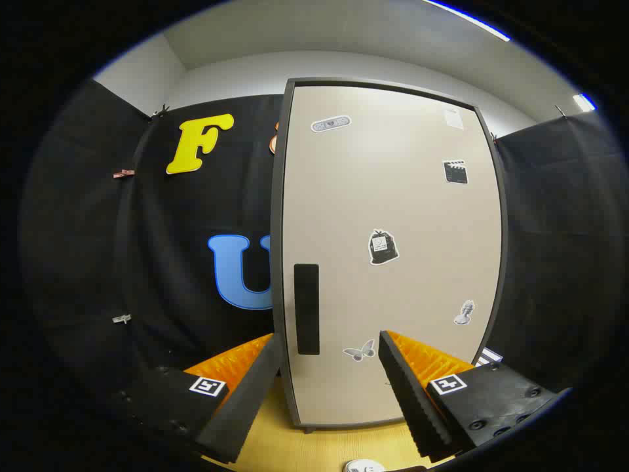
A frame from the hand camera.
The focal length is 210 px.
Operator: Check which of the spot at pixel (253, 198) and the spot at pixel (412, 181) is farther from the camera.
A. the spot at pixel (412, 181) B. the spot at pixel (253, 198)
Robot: B
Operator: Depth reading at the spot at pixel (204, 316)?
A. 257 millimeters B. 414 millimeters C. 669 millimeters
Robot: C
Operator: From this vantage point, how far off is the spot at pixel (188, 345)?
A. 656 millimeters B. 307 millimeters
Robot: A
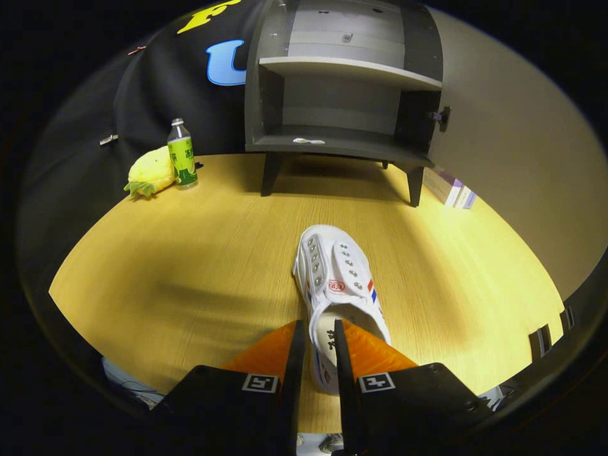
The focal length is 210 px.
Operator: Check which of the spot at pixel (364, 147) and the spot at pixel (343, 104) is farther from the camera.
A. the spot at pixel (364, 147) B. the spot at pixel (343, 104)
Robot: B
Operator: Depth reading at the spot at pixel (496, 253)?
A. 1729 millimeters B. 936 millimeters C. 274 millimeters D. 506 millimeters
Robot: C
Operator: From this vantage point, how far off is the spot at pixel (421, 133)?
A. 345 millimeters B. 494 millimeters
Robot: A
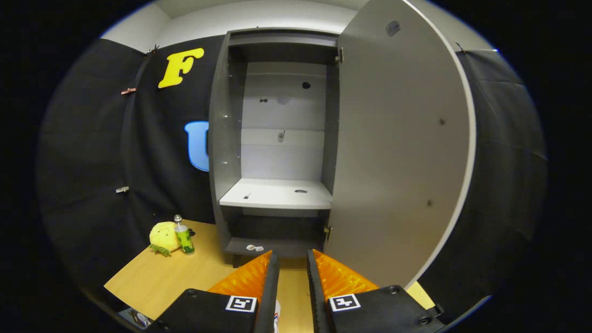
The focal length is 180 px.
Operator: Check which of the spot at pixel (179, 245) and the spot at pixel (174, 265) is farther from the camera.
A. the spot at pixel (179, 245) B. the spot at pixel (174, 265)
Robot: A
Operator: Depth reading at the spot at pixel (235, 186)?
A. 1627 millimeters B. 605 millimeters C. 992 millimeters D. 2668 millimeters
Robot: B
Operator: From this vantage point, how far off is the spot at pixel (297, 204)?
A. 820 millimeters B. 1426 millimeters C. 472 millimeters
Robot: C
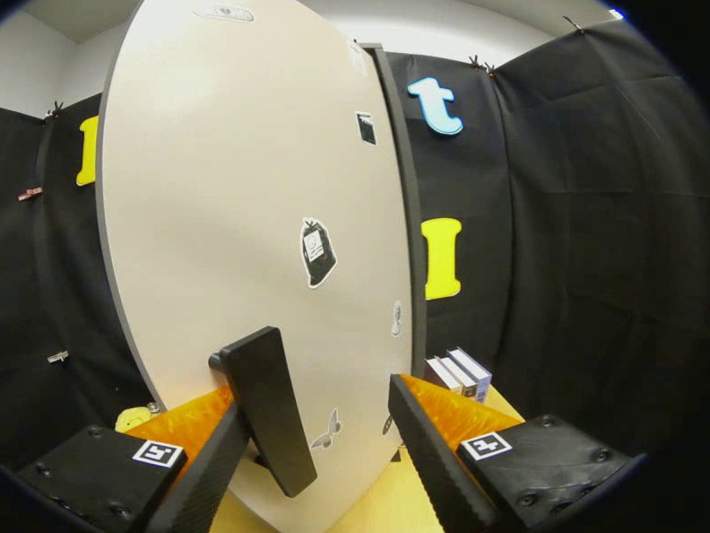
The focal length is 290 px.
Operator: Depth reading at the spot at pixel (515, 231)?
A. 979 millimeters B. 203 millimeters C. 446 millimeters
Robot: A
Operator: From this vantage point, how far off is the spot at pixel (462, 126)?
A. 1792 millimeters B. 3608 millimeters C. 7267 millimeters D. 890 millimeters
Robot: D
